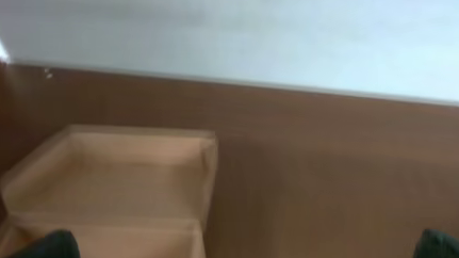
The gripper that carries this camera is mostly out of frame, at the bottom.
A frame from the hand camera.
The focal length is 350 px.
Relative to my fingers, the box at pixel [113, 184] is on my left.
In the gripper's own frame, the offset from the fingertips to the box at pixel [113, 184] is 7.2 inches to the left, 8.0 inches down and 12.0 inches forward.
